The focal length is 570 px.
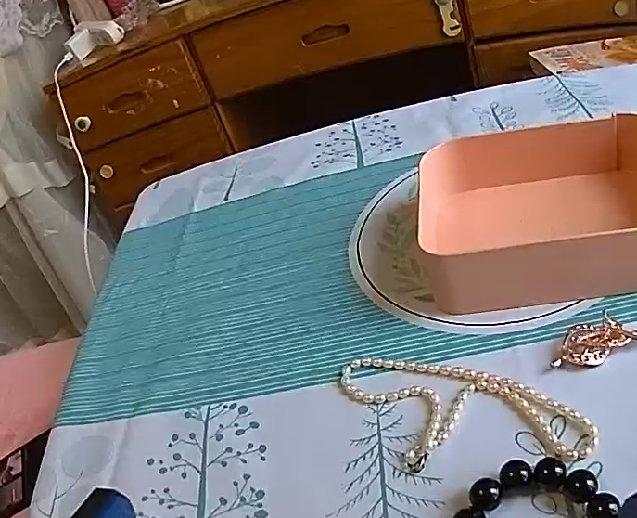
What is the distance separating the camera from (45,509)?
0.313 metres

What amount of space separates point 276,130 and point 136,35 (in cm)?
38.3

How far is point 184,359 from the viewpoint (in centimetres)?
37.6

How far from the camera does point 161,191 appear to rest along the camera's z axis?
59.4 cm

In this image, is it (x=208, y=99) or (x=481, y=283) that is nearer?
(x=481, y=283)

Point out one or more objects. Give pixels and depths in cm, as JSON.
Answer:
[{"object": "round white plate", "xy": [375, 263], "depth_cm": 38.8}]

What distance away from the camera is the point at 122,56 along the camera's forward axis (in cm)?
103.3

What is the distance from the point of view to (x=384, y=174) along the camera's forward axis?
47.4 cm

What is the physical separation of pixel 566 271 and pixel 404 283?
10.7cm

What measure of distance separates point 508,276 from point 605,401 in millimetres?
88

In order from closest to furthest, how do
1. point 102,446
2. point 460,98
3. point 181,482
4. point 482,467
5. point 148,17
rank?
point 482,467
point 181,482
point 102,446
point 460,98
point 148,17

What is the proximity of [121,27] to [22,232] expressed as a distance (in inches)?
20.00

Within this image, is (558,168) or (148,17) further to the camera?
(148,17)

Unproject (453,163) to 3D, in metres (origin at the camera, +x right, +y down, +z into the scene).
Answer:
(0.096, -0.070, 0.400)

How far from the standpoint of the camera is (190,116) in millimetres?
1117

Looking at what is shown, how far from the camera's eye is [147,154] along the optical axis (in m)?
1.172

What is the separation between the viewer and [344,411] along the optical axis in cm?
30.0

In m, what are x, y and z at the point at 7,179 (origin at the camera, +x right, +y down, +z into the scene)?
(-0.680, -0.191, 1.113)
